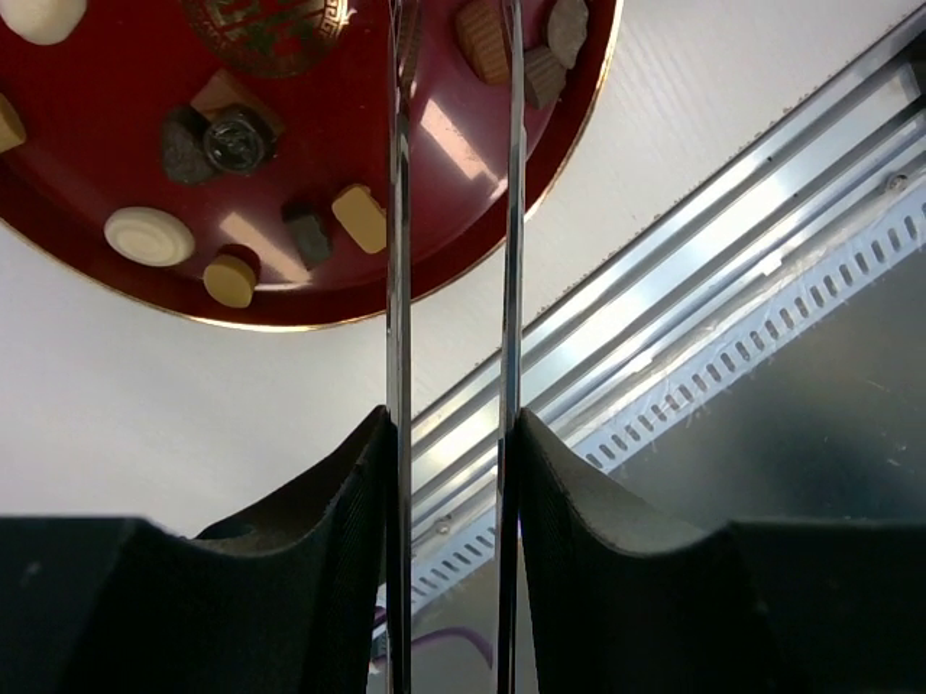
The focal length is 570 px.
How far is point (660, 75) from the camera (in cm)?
28.1
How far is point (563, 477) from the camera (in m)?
0.10
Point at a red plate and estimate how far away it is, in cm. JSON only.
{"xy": [94, 94], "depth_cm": 24.6}
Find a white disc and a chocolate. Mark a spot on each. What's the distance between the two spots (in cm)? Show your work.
White disc: pixel (146, 234), depth: about 26.5 cm
Chocolate: pixel (184, 162), depth: about 24.9 cm
Offset across the image: about 3.8 cm
Depth offset = 26.5 - 24.9 = 1.6 cm
Distance = sqrt(offset across the image^2 + depth offset^2) = sqrt(3.8^2 + 1.6^2) = 4.1 cm
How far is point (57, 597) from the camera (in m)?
0.03
